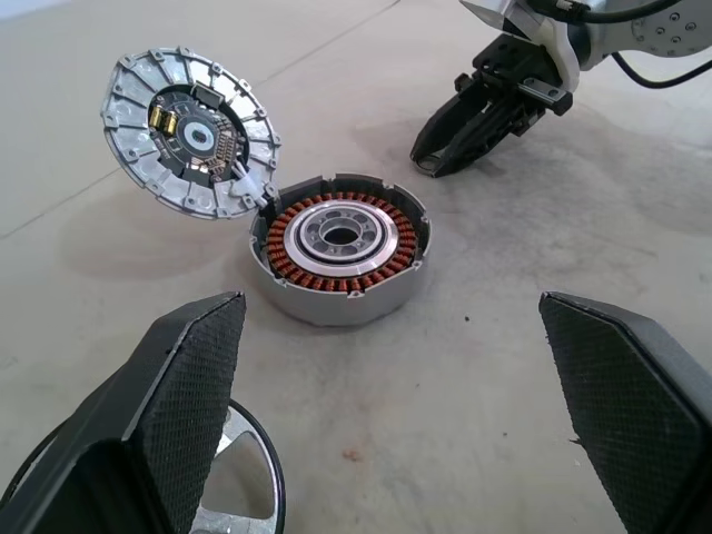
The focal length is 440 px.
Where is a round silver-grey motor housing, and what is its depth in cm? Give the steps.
Location: (339, 244)
Endpoints: (251, 249), (428, 249)
Span in the image = 428 - 251 = 177 px
Real span ≈ 9.2 cm
Distance from the camera = focal length · real span / span in the image = 440 · 9.2 / 177 = 22.9 cm
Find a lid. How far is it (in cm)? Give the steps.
Location: (189, 130)
Endpoints: (107, 91), (272, 174)
Span in the image = √((272 - 107)² + (174 - 91)²) = 185 px
Real span ≈ 8.7 cm
Distance from the camera = focal length · real span / span in the image = 440 · 8.7 / 185 = 20.7 cm
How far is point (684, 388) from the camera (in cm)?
6.1
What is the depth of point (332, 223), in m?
0.235
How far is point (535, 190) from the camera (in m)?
0.294
